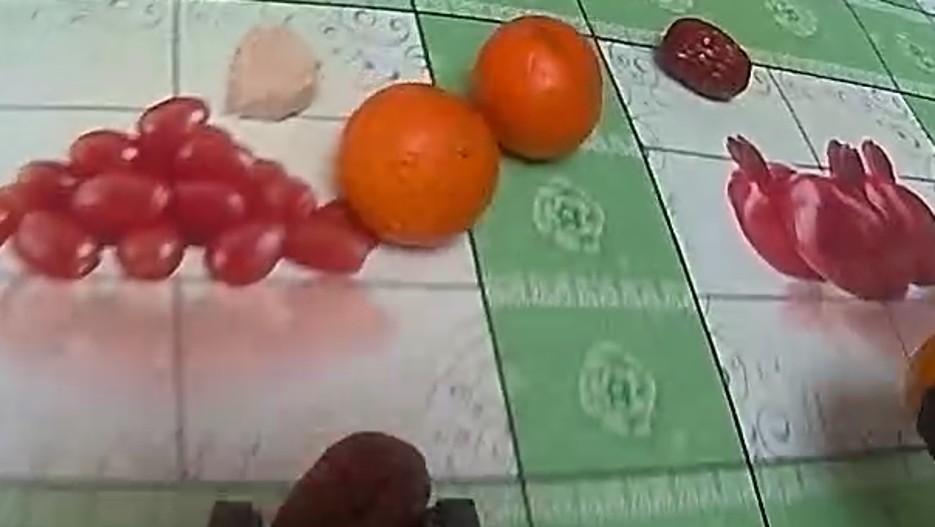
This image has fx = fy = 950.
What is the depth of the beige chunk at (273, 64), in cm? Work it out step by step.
Physical size ≈ 2.4 cm
Edge pixels: (270, 121), (276, 23)
Size in the image = √((276 − 270)² + (121 − 23)²) = 98 px
Distance from the camera = focal length × physical size / size in the image = 950 × 2.4 / 98 = 23.3 cm
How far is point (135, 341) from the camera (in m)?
0.189
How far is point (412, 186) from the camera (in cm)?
20.1
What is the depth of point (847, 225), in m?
0.255
